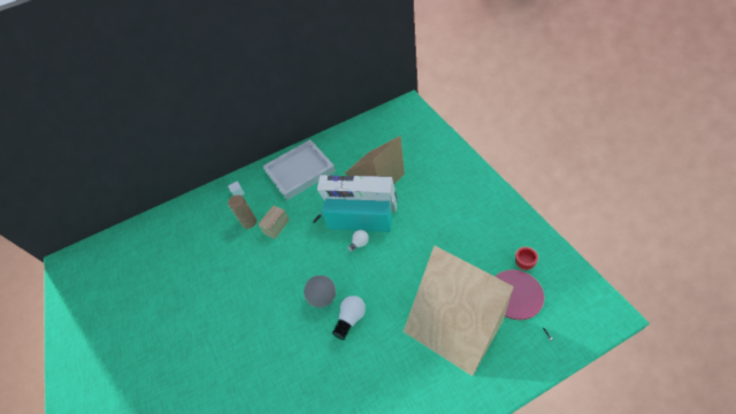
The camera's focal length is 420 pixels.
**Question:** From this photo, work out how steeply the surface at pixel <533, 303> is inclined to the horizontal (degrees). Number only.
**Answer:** 0

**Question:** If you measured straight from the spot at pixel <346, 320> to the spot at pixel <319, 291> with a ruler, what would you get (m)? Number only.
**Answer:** 0.07

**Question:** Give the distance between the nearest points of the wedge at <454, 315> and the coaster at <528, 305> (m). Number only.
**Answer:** 0.01

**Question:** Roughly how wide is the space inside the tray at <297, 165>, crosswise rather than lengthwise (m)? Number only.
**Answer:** 0.10

